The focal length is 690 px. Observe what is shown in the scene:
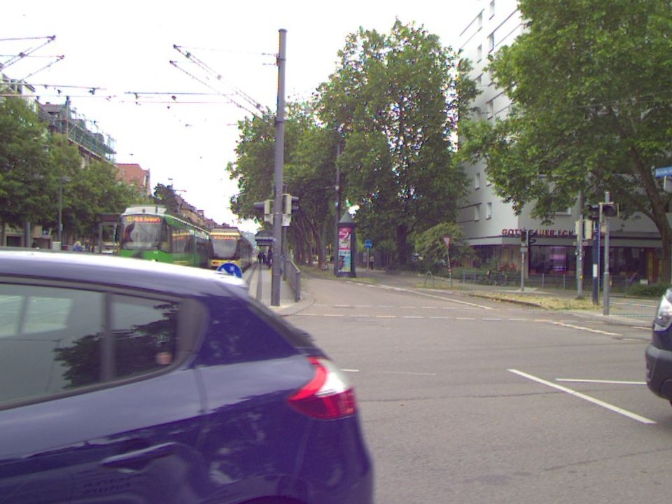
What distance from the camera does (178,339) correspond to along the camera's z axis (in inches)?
89.8

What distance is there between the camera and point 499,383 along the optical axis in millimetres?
8222

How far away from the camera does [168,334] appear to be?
2436 mm

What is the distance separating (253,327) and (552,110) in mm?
36287

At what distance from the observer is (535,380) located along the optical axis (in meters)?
8.58

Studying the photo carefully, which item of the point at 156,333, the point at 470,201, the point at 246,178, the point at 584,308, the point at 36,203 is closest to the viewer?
the point at 156,333

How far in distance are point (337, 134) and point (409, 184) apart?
9.79 m

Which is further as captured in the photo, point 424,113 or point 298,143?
point 298,143

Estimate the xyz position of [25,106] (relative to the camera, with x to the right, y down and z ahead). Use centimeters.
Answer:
(-2457, -1111, 5303)

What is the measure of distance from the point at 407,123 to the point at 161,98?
130 ft

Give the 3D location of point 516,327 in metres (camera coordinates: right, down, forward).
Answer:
(3.87, 1.55, 15.09)

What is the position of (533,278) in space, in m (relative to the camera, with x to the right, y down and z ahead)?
(13.10, 1.66, 46.97)

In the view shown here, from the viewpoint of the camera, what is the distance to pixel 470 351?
10.8 metres

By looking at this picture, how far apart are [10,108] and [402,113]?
32.4m

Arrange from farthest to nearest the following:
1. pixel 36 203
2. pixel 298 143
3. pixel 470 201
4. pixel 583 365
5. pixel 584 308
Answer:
pixel 298 143, pixel 470 201, pixel 36 203, pixel 584 308, pixel 583 365

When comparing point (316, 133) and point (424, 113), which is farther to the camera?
point (316, 133)

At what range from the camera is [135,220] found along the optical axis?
1277 inches

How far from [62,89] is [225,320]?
18850 millimetres

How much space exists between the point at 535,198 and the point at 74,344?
43599 mm

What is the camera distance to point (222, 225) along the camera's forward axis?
4964cm

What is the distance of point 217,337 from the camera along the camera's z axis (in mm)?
2351

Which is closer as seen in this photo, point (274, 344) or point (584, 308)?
point (274, 344)

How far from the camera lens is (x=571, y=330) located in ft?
48.2
